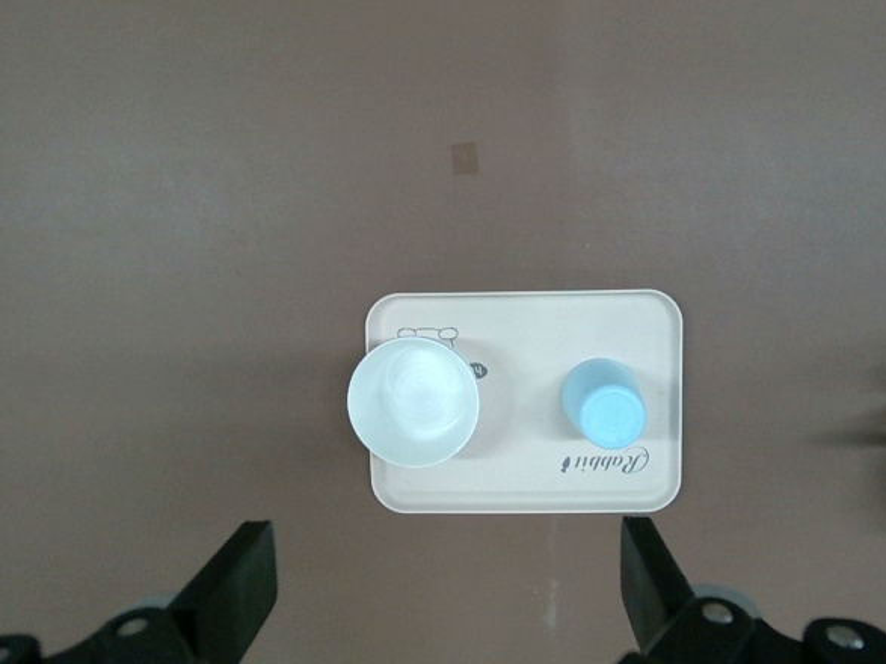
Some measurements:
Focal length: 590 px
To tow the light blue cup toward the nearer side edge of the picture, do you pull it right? Yes.
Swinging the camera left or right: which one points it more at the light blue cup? Right.
